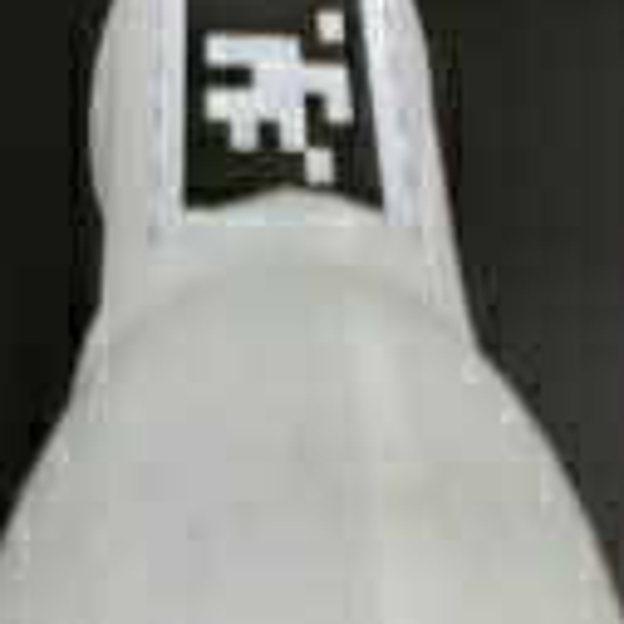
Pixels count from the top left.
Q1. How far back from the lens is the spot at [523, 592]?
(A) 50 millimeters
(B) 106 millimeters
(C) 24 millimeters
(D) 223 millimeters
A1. A

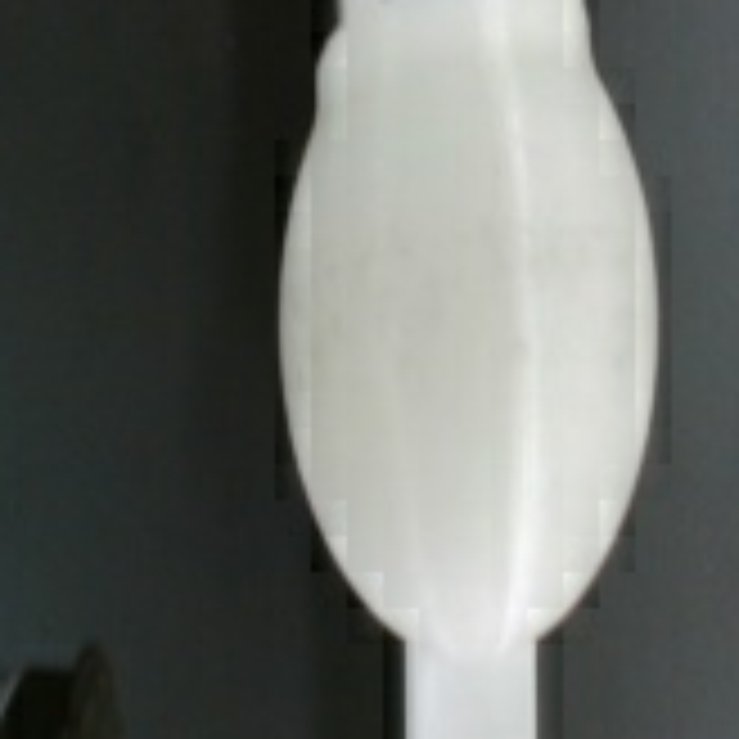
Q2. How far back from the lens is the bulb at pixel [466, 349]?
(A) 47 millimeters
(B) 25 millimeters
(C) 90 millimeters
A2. C

